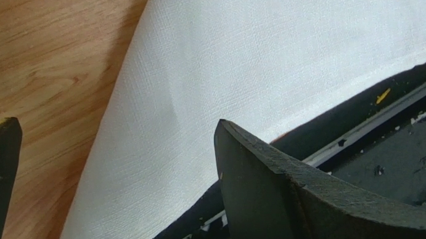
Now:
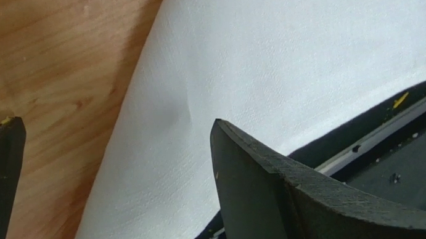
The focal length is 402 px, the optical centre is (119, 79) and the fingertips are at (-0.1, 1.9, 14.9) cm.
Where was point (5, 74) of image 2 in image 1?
[6, 46]
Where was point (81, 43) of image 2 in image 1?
[79, 20]
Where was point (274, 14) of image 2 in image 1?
[259, 1]
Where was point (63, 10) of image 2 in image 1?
out of view
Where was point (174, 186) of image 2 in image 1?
[166, 158]
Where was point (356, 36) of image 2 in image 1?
[337, 26]
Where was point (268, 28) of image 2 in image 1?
[254, 14]
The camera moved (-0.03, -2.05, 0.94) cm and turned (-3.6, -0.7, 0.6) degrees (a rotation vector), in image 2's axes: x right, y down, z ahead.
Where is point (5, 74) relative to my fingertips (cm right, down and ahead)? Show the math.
Same point in image 1: (6, 46)
Lens distortion: small
Without the rotation = (6, 46) rotated by (3.6, 0.7, -0.6) degrees = (10, 22)
Parallax in y = 22 - 74 = -52 px
Pixels from centre = 22 - 79 = -57 px
Depth = (focal length · move down - pixels from centre · move ahead) / parallax = (402 · (-2.05) - (-57) · 0.94) / (-52) = (-824.1 - (-53.58)) / (-52) = -770.52 / (-52) = 14.8 cm
Right of the camera = (x - centre x) · depth / focal length = (5 - 119) · 14.8 / 402 = -4.2 cm
Down from the camera = (y - centre y) · depth / focal length = (74 - 79) · 14.8 / 402 = -0.2 cm
Offset = (right, down, depth) - fingertips = (-4.2, -0.2, 14.8) - (-0.1, 1.9, 14.9) = (-4.1, -2.1, -0.1) cm
Between the fingers? maybe
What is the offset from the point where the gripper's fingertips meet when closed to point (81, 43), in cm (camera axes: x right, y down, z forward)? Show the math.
Same point in image 1: (79, 20)
Lens distortion: small
Without the rotation = (79, 20) rotated by (3.6, 0.7, -0.6) degrees = (83, -6)
Parallax in y = -6 - 43 = -49 px
Pixels from centre = -6 - 79 = -85 px
Depth = (focal length · move down - pixels from centre · move ahead) / parallax = (402 · (-2.05) - (-85) · 0.94) / (-49) = (-824.1 - (-79.9)) / (-49) = -744.2 / (-49) = 15.2 cm
Right of the camera = (x - centre x) · depth / focal length = (81 - 119) · 15.2 / 402 = -1.4 cm
Down from the camera = (y - centre y) · depth / focal length = (43 - 79) · 15.2 / 402 = -1.4 cm
Offset = (right, down, depth) - fingertips = (-1.4, -1.4, 15.2) - (-0.1, 1.9, 14.9) = (-1.3, -3.3, 0.3) cm
Between the fingers? no
